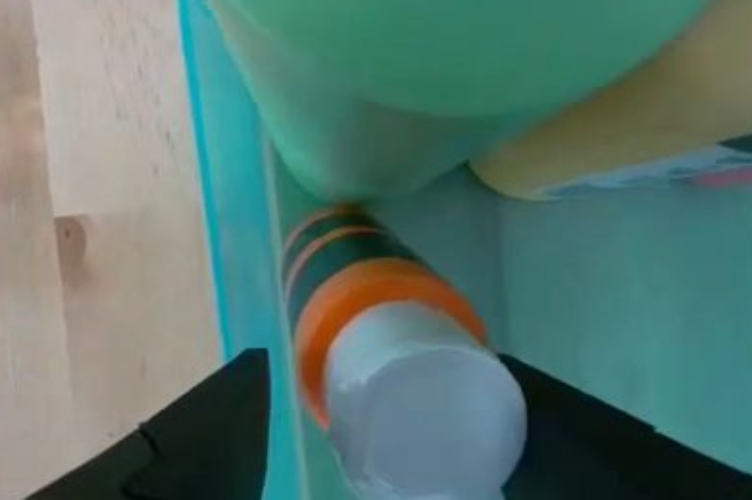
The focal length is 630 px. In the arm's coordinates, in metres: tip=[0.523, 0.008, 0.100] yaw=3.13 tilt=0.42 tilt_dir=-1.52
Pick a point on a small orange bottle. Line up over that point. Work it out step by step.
Small orange bottle: pixel (402, 379)
Where the gripper would land: (378, 377)
Offset right in the image ≈ 0.001 m
Offset up in the image ≈ 0.004 m
Image right, in the arm's axes = (cos(yaw), sin(yaw)) = (cos(3.13), sin(3.13)) = (-1.000, 0.012)
Image up, in the arm's axes = (-sin(yaw), cos(yaw)) = (-0.012, -1.000)
Move = offset right × image right + offset up × image up = 0.001 × (-1.000, 0.012) + 0.004 × (-0.012, -1.000) = (-0.001, -0.004) m
Goal = tip + move = (0.523, 0.008) + (-0.001, -0.004) = (0.522, 0.004) m
Length of the move = √((-0.001)² + (-0.004)²) = 0.004 m
Lined up before the move (within 0.02 m)? 0.004 < 0.02, so yes
